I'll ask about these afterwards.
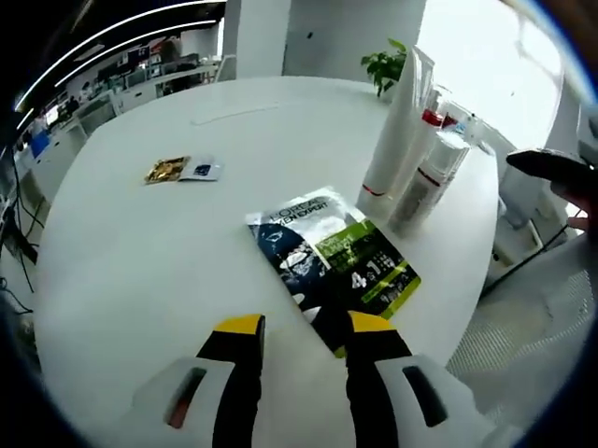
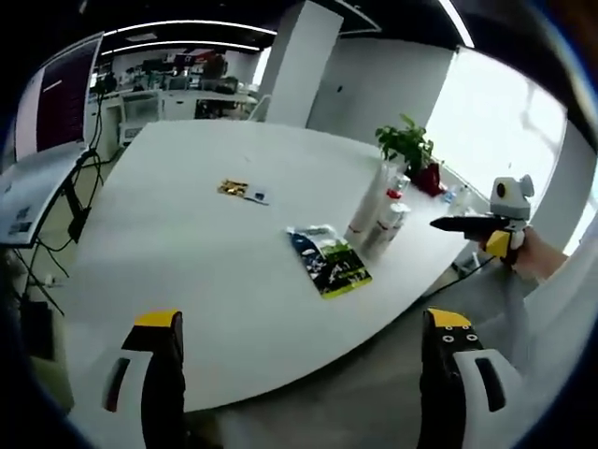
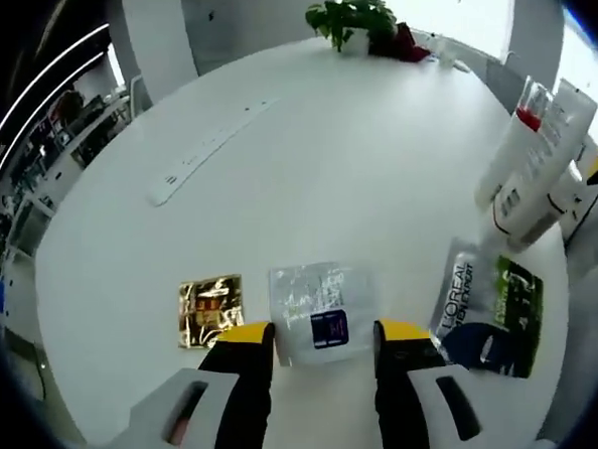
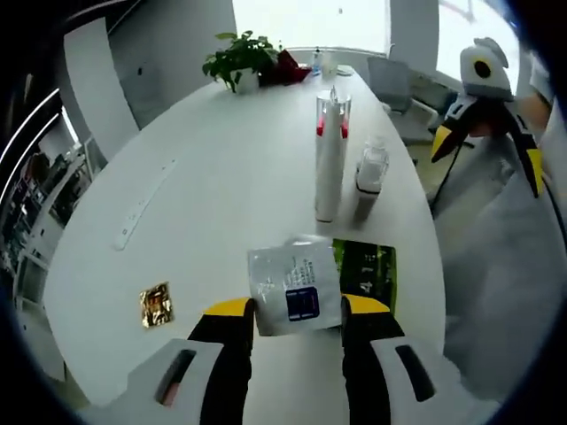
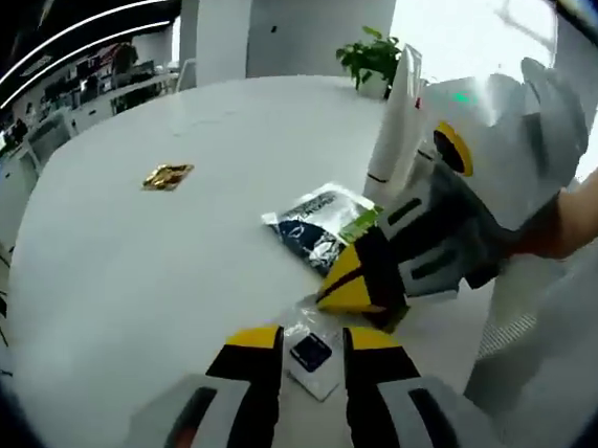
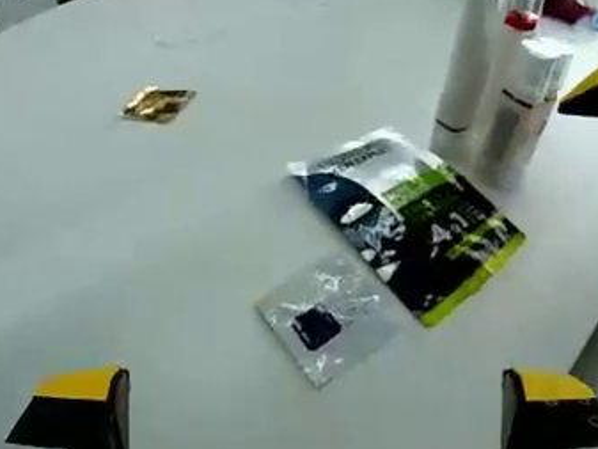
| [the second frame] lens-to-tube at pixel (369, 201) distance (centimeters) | 35.6 |
